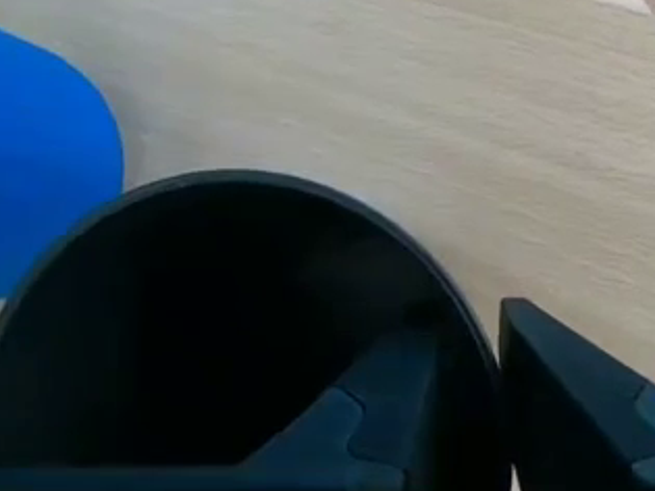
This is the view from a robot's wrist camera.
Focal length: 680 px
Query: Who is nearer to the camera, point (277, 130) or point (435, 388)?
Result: Point (435, 388).
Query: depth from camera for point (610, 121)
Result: 214 mm.
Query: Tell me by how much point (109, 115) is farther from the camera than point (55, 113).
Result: 40 mm.
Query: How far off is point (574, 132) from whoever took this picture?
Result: 216 mm.
